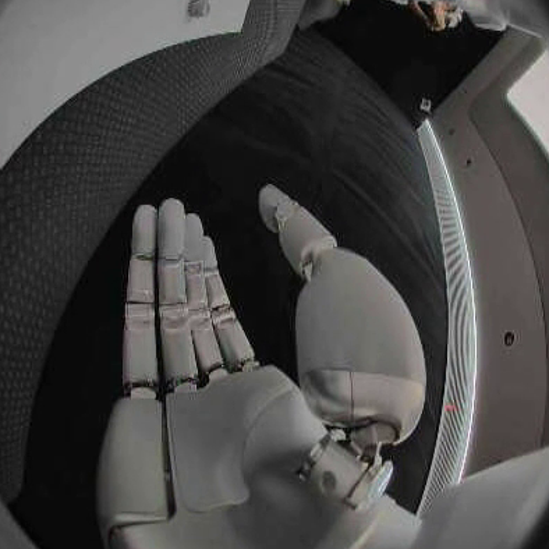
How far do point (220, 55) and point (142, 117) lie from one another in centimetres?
19.0

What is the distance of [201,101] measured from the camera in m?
0.280

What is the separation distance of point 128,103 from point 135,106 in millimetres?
14

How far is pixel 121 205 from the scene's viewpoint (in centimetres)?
21.6

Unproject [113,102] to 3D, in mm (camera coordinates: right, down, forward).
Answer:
(-160, -138, 112)

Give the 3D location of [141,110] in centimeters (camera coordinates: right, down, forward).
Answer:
(-16.2, -16.1, 15.8)

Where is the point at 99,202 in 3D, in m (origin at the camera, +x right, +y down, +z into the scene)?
(-0.217, -0.069, 0.163)

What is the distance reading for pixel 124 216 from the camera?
228 mm

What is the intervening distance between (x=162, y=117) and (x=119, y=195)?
0.112 metres

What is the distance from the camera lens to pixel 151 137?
20.6 centimetres

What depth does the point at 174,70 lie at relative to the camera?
0.555 ft

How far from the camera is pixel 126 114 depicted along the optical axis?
138mm

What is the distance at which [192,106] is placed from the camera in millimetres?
265

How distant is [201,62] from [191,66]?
2.7 cm

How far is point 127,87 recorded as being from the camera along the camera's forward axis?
118 mm

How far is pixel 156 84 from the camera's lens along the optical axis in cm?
15.6
